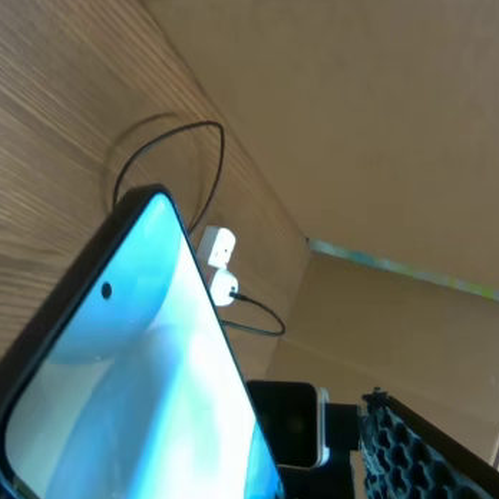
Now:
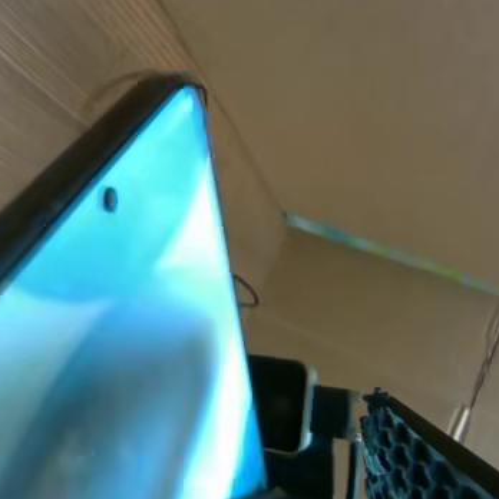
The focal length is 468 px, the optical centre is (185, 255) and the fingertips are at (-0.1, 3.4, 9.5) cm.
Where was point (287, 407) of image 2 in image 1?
[301, 426]
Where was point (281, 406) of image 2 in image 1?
[296, 426]
